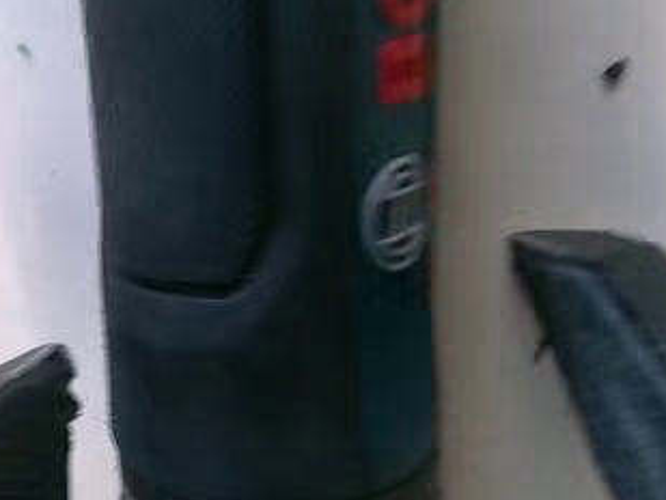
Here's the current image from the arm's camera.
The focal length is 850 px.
The surface at [563, 128] further away than the surface at [223, 184]?
Yes.
For this image, determine the depth of the surface at [270, 251]. I need it in inches. Answer in a sentence.
From the lens, the surface at [270, 251] is about 3.4 inches away.
Estimate how far the surface at [223, 184] lies from the surface at [404, 460] in the physical scene. I need it in inches. Answer in a sentence.
The surface at [404, 460] and the surface at [223, 184] sit about 1.5 inches from each other.
Depth to the surface at [404, 460], please. I need it in inches. Answer in a sentence.
The surface at [404, 460] appears at a camera distance of 3.8 inches.
